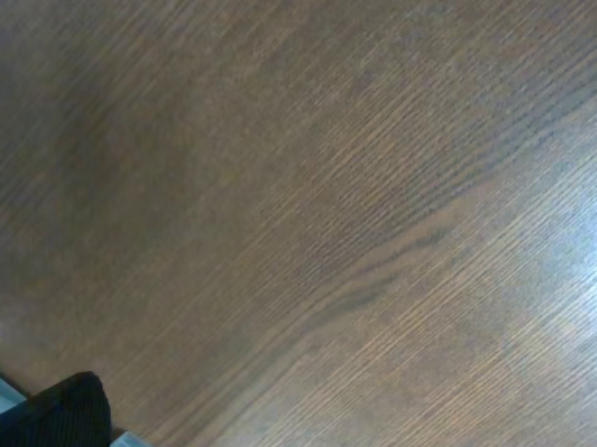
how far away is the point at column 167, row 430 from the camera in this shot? 12.5 inches
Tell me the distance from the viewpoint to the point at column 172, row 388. 12.3 inches
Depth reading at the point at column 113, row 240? 11.9 inches
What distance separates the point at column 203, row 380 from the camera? 12.1 inches
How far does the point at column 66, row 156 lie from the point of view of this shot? 11.8 inches
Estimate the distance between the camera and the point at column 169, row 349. 12.1 inches
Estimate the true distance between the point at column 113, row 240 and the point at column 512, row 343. 9.2 inches
